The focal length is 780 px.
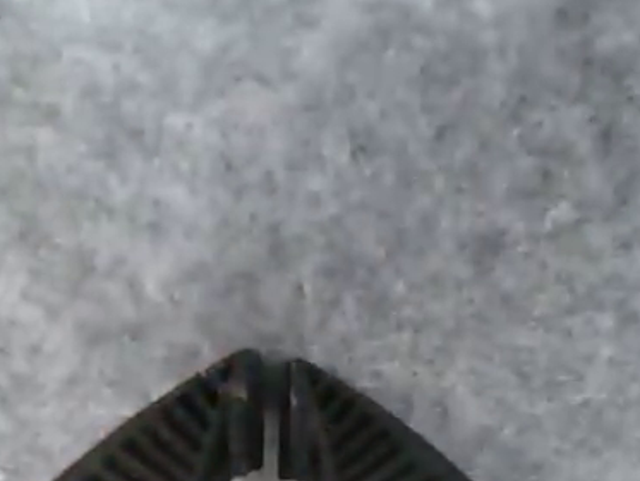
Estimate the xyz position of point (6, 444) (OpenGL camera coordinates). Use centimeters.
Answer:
(-4.8, -3.1, -11.9)

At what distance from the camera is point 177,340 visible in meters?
0.116

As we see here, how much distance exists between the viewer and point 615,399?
4.92 inches

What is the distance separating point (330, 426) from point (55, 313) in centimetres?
4.4

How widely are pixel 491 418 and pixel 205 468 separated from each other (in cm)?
5.0

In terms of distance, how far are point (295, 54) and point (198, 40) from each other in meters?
0.013

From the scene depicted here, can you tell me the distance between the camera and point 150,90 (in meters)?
0.107

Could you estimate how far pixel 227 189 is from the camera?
111mm

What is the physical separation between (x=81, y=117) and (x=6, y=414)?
47 mm

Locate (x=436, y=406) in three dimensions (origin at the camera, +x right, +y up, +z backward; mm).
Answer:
(18, -26, -123)

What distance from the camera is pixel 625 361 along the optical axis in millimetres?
123

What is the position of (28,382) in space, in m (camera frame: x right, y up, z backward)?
(-0.044, -0.021, -0.117)

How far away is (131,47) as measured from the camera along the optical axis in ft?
0.346

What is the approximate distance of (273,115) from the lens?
109 mm

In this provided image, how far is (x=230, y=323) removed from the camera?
0.382ft

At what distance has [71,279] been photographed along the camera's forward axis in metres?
0.113

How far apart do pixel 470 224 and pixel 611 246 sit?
0.072 ft
